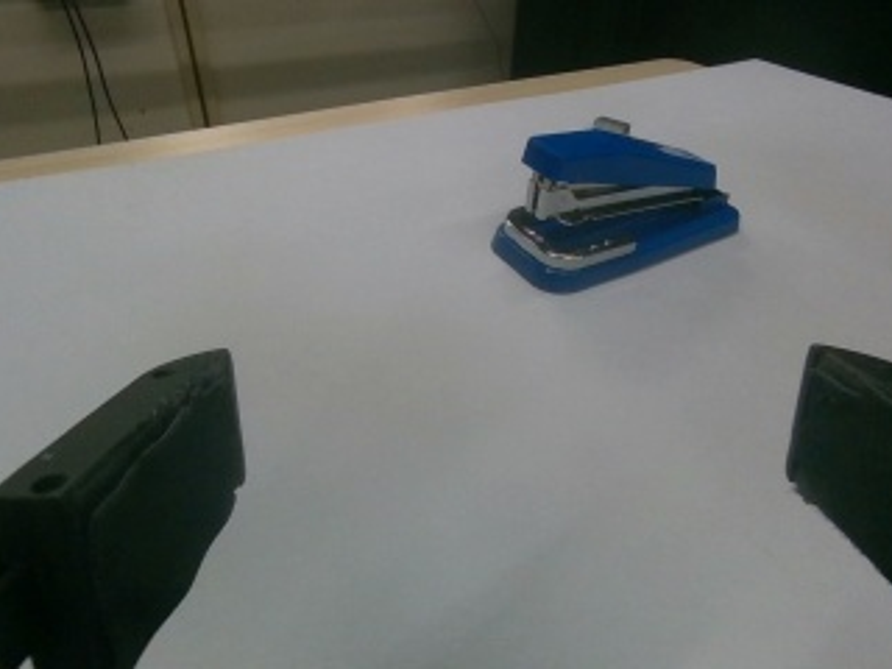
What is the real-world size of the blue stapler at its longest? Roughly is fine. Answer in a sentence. The true length of the blue stapler, not its pixel size, is 11 centimeters.
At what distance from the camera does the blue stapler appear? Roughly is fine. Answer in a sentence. The blue stapler appears at a camera distance of 29 centimeters.
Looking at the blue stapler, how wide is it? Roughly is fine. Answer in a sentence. The estimated width of the blue stapler is 7 centimeters.
